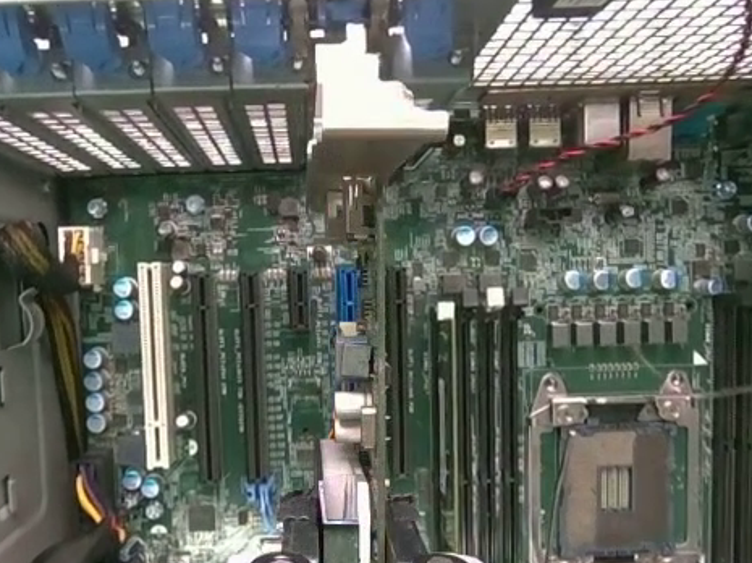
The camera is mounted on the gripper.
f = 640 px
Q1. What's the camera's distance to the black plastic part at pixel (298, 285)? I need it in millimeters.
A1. 264 millimeters

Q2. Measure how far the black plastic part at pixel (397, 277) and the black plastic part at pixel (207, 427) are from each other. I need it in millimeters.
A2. 103 millimeters

